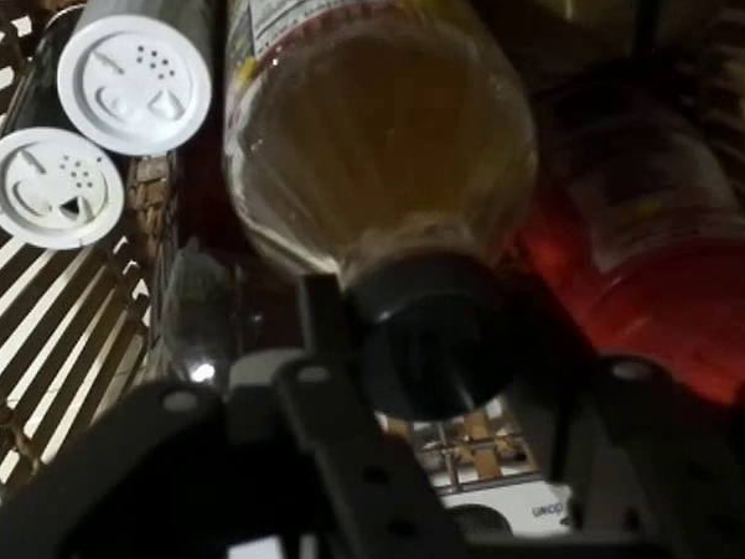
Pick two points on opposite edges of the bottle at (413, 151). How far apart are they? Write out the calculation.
Actual span ≈ 6.7 cm
Edges: (224, 151), (534, 151)
Span in the image = 534 − 224 = 310 px
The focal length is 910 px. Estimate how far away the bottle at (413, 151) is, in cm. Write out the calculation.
Depth = focal length × actual span ÷ span in the image = 910 × 6.7 ÷ 310 = 19.7 cm
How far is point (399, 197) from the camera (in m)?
0.18
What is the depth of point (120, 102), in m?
0.24
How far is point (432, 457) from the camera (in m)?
0.35
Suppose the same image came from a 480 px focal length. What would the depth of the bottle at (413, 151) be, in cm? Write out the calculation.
Depth = focal length × actual span ÷ span in the image = 480 × 6.7 ÷ 310 = 10.4 cm
